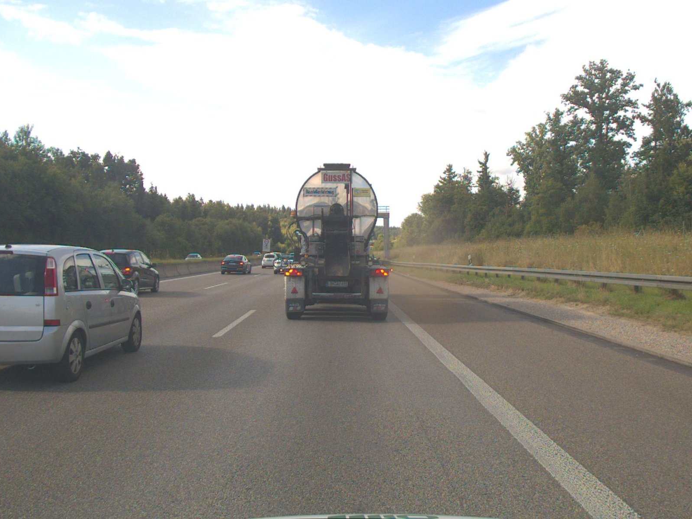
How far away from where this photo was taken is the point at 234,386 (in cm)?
814

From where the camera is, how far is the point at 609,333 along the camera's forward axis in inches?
539

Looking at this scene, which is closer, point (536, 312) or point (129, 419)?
point (129, 419)

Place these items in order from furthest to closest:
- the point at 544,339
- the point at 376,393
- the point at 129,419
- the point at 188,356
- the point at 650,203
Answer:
the point at 650,203 → the point at 544,339 → the point at 188,356 → the point at 376,393 → the point at 129,419

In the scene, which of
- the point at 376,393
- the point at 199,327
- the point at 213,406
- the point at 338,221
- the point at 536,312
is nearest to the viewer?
the point at 213,406

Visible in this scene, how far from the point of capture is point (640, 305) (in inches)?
669

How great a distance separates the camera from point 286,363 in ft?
32.4

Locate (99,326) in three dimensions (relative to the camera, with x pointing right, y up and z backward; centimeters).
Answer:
(-319, -83, -905)

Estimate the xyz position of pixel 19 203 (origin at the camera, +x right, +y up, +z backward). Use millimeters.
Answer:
(-33590, 5480, -71868)

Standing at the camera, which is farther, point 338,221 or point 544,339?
point 338,221

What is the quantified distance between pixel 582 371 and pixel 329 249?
8.08m

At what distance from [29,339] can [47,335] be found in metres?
0.29

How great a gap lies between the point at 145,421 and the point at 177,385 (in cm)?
168

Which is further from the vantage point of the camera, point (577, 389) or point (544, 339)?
point (544, 339)

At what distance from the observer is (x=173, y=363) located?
9.72m

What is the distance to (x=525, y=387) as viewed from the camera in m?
8.09

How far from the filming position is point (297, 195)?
53.4 feet

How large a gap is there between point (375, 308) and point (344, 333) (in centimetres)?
244

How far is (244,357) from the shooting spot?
10.5 m

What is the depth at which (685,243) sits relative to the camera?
905 inches

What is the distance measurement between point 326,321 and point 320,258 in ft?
4.73

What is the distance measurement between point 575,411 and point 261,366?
4.45 metres

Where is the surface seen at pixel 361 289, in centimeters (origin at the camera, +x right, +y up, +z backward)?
(35, -65, -1609)
